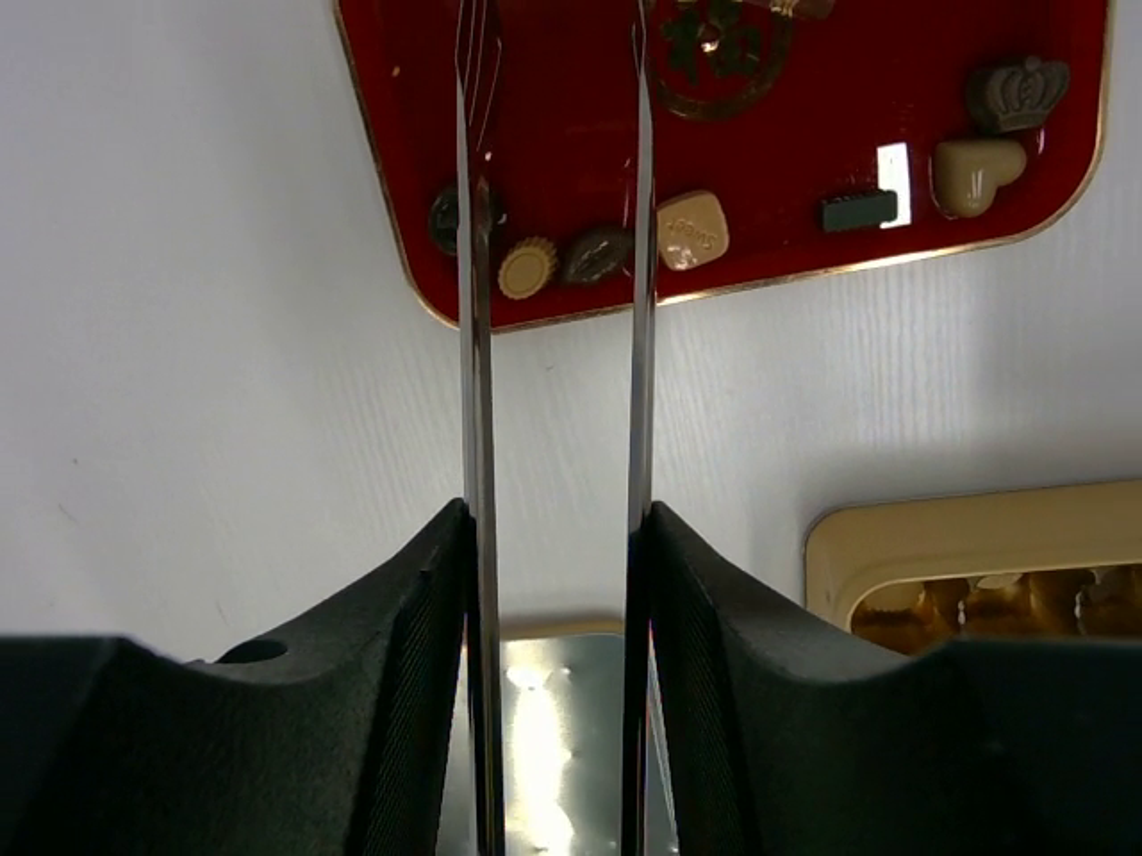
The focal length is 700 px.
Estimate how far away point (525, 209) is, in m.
0.26
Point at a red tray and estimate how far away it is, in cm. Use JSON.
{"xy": [803, 125], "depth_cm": 24.6}
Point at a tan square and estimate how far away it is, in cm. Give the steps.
Position in the image: (693, 229)
Opposite edges: (683, 192), (698, 266)
Span in pixels = √((698 - 683)² + (266 - 192)²) = 76 px
True span ≈ 2.6 cm
Distance = focal length × true span / span in pixels = 700 × 2.6 / 76 = 23.9 cm
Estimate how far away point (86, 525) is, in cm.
32.5
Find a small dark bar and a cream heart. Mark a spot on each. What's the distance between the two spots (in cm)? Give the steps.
Small dark bar: pixel (859, 211), depth ≈ 24.6 cm
Cream heart: pixel (978, 173), depth ≈ 23.8 cm
Difference across the image ≈ 4.0 cm
Depth difference = 24.6 - 23.8 = 0.8 cm
Distance = √(difference across the image² + depth difference²) = √(4.0² + 0.8²) = 4.1 cm
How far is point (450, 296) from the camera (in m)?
0.26
